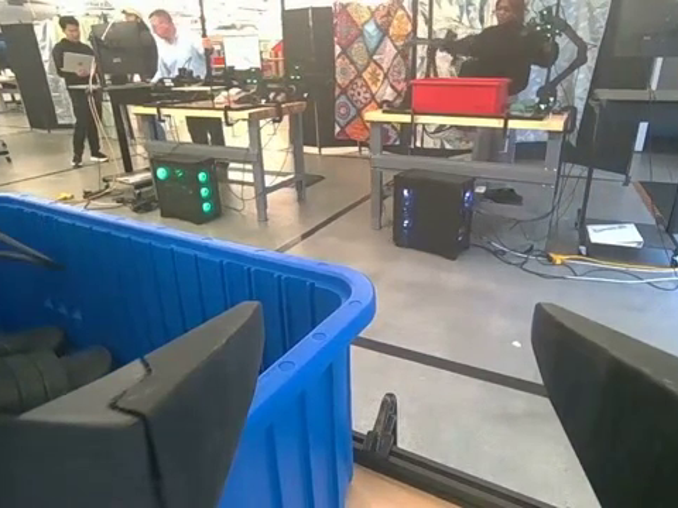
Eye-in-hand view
How far forward of the tool tip is the bin near (151, 277), along the tool axis?
a: 22 inches
b: 13 inches
c: 7 inches
=> b: 13 inches
quick check: the bin near (151, 277) left or right of the tool tip
a: right
b: left
=> b: left
